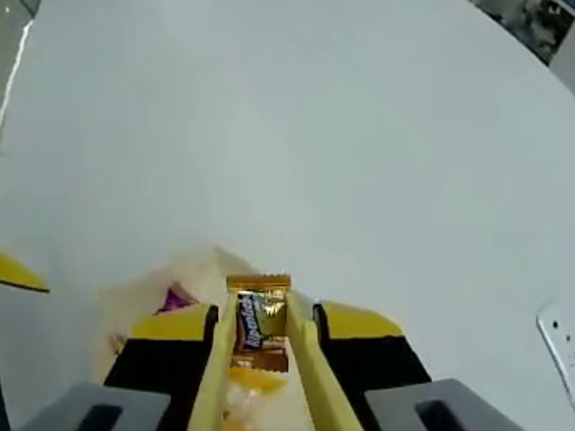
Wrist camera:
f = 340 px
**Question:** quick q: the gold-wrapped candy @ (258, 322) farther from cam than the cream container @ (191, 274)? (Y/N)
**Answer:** N

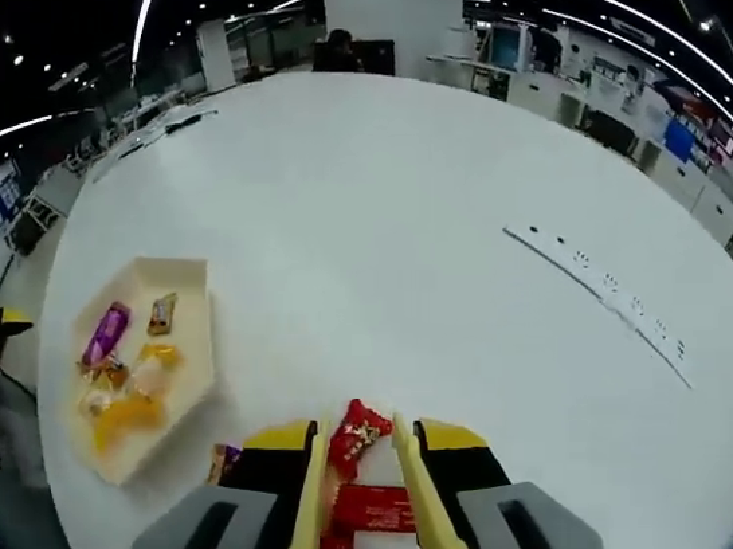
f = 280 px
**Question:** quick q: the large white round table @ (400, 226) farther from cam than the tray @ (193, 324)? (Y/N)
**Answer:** Y

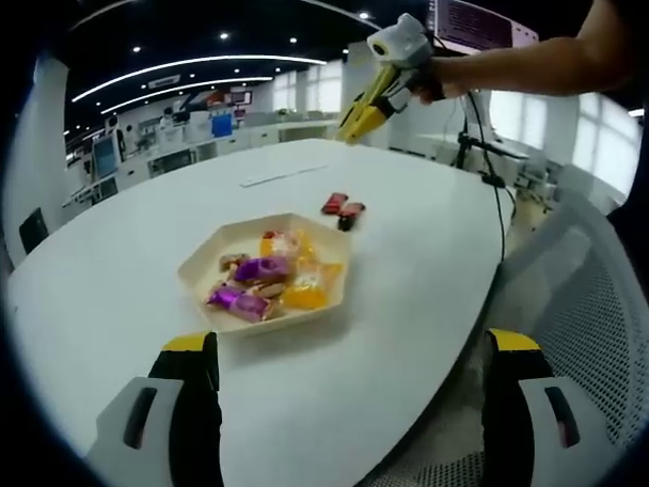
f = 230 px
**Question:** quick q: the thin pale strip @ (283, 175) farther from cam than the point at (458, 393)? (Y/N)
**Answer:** Y

